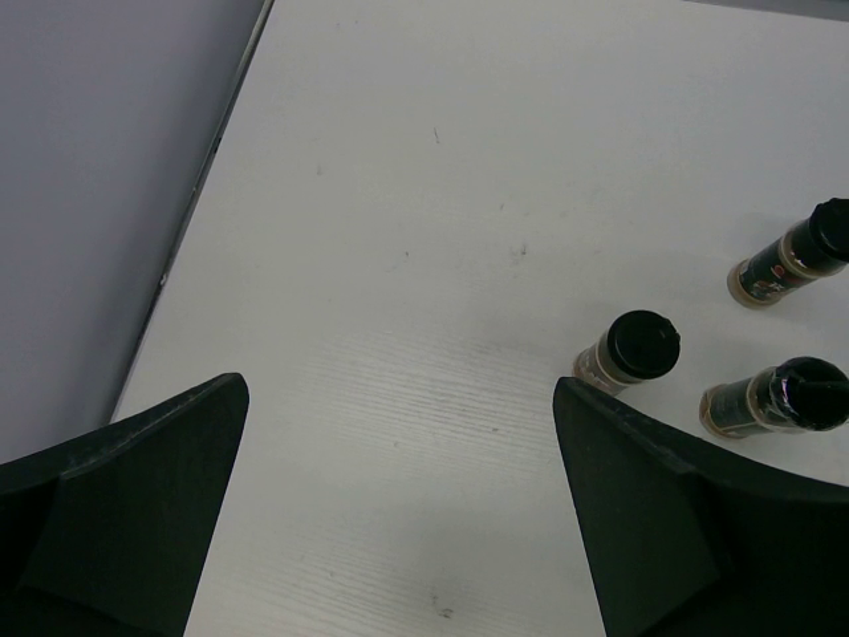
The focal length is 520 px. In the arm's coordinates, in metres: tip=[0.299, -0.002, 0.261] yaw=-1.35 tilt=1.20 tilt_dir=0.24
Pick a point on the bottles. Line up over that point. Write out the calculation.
Bottles: pixel (633, 352)
Spot straight below the gripper: (426, 453)
Error right in the image ≈ 0.120 m
Error up in the image ≈ 0.047 m
Image right, in the arm's axes = (cos(yaw), sin(yaw)) = (cos(-1.35), sin(-1.35)) = (0.219, -0.976)
Image up, in the arm's axes = (-sin(yaw), cos(yaw)) = (0.976, 0.219)
Move = error right × image right + error up × image up = 0.120 × (0.219, -0.976) + 0.047 × (0.976, 0.219) = (0.072, -0.107) m
New position = tip + move = (0.299, -0.002) + (0.072, -0.107) = (0.371, -0.109) m
Length of the move = √(0.072² + (-0.107)²) = 0.129 m
Lined up already (within 0.02 m)? 0.129 ≥ 0.02, so no
